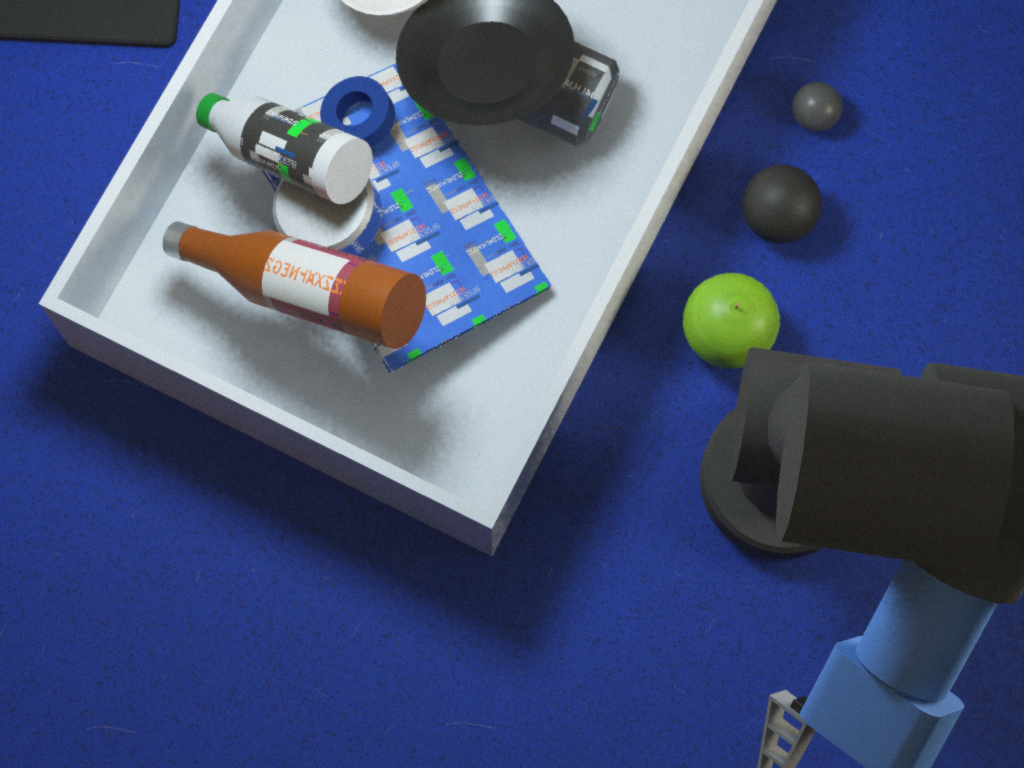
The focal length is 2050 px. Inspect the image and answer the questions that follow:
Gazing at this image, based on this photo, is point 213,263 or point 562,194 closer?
point 213,263

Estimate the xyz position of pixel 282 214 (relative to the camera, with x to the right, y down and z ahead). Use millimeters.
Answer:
(-185, -137, 1653)

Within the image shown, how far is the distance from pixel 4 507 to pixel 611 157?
59.3cm

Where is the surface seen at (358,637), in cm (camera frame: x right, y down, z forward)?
(-12.5, 20.6, 166.6)

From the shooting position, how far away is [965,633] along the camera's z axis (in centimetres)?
117.8

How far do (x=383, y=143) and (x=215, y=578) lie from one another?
39.1 cm

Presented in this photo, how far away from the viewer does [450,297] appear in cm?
169.8

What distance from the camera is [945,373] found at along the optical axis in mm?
1150

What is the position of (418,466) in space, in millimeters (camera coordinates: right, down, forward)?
(-78, 69, 1700)

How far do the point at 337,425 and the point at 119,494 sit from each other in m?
0.189

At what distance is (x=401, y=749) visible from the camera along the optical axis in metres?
1.643

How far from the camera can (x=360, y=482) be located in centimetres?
166.0

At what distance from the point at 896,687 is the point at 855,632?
485mm

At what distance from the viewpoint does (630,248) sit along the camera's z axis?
1.628 meters

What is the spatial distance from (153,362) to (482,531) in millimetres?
291

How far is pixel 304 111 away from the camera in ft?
5.659

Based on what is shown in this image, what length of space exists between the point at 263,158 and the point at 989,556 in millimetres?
745

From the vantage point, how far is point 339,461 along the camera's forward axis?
63.65 inches

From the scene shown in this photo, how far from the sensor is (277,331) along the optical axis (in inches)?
68.09
